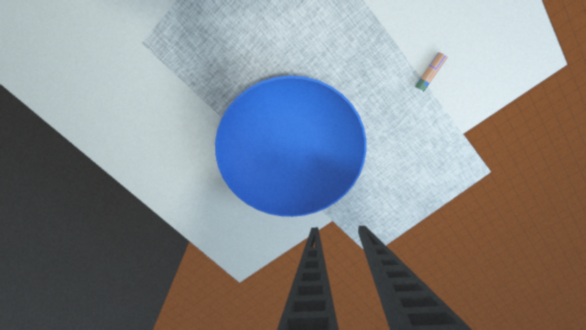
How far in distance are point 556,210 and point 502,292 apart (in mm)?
461

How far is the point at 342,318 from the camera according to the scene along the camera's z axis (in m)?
1.494

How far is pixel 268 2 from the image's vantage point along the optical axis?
1.234 feet

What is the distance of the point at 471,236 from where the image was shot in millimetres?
1314

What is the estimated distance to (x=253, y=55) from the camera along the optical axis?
40.1 cm

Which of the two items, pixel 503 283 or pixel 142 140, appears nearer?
pixel 142 140

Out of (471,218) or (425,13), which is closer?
(425,13)

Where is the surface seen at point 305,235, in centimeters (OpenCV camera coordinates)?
(2.1, 11.7, 52.2)

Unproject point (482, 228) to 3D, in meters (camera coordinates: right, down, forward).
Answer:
(0.788, 0.264, 1.300)

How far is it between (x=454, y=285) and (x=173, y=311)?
4.232 feet

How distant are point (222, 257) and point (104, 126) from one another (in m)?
0.272

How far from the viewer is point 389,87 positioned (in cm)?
42.4

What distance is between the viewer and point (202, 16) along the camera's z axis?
380 mm

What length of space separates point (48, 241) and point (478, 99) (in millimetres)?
789

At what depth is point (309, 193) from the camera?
1.522 feet

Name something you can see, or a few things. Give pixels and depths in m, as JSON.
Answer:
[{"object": "battery", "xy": [431, 71], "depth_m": 0.403}, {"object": "bowl", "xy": [290, 146], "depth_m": 0.450}]

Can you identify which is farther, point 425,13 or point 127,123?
point 127,123

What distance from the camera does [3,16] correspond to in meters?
0.373
